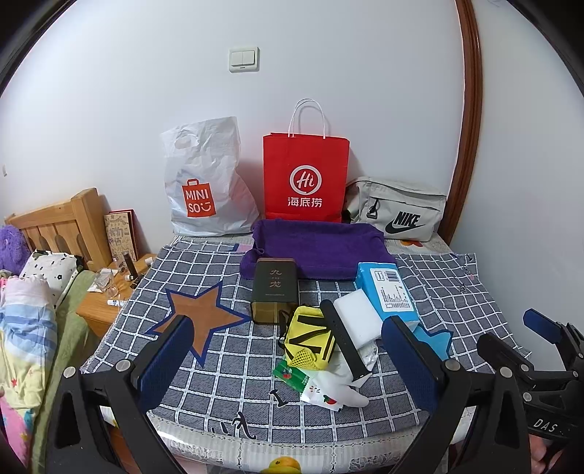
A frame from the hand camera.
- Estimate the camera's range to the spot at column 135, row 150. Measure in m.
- 0.604 m
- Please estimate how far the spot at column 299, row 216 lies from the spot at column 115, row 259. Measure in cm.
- 70.2 cm
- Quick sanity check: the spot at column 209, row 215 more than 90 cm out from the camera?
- no
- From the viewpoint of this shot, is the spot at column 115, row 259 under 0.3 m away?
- no
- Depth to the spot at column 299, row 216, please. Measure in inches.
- 25.3 in
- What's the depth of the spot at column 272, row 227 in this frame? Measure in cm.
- 62.6 cm
